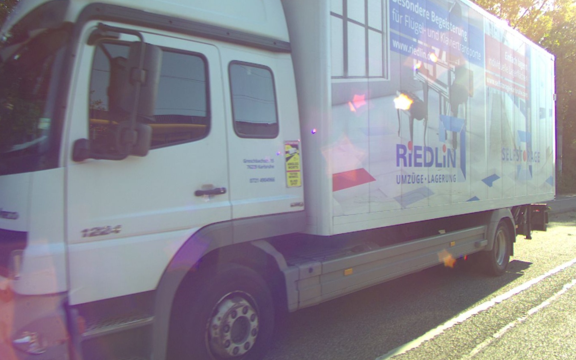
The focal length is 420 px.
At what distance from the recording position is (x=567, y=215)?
17681mm

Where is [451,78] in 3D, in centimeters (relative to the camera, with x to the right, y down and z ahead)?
(193, -117, 536)

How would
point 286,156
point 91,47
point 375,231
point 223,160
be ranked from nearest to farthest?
point 91,47 < point 223,160 < point 286,156 < point 375,231

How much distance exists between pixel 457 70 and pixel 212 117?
3.76 metres

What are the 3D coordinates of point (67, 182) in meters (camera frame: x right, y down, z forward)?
(-1.22, 0.02, 2.22)

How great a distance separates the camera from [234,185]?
307cm

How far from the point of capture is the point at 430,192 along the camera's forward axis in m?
5.00

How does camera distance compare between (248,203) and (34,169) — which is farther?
(248,203)

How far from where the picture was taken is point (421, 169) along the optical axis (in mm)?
4803

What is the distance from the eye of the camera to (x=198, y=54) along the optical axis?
287 cm

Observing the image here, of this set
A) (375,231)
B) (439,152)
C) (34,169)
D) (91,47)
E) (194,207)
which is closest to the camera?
(34,169)

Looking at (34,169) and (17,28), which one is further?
(17,28)

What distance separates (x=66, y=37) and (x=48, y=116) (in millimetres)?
479

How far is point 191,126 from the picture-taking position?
9.20 ft

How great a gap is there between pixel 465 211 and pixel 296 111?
322cm

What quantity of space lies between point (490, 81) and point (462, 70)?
105 cm

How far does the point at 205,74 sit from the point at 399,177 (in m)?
2.39

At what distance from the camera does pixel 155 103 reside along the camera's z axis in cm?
246

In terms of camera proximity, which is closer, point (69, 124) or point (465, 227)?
point (69, 124)

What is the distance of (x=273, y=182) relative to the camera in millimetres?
3361

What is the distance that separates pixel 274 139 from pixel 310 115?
1.70 ft

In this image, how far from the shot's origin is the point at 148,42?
242cm

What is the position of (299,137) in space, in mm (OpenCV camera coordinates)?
(92, -357, 3773)
